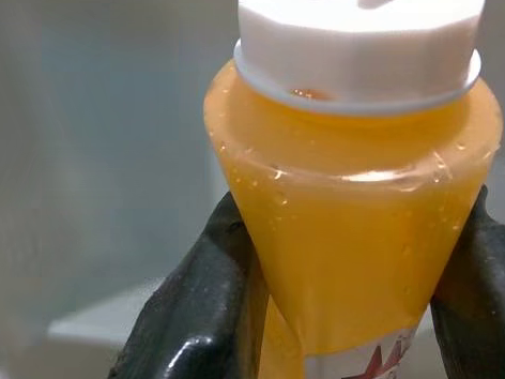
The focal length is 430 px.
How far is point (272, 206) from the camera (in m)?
0.060
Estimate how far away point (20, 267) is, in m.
0.220
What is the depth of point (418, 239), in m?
0.062
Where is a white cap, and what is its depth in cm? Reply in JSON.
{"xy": [358, 32], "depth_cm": 5.3}
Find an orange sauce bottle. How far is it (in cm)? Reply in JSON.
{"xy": [353, 223], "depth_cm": 5.7}
